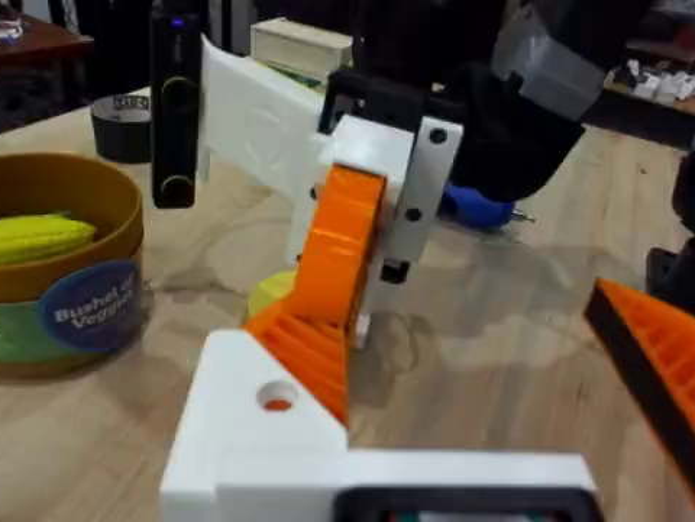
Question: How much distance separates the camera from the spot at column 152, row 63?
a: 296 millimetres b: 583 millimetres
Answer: a: 296 millimetres

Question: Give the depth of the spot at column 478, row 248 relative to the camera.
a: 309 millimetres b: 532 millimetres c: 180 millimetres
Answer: b: 532 millimetres

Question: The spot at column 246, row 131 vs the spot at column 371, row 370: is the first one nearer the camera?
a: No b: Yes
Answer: b: Yes

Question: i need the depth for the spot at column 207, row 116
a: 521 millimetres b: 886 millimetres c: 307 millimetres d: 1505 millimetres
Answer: c: 307 millimetres

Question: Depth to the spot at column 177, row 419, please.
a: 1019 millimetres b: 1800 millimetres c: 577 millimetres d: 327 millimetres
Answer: d: 327 millimetres

